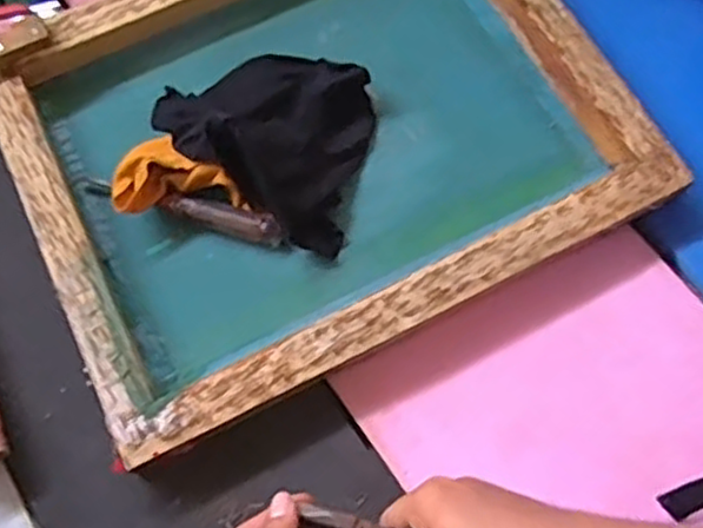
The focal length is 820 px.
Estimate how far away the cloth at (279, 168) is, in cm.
67.2
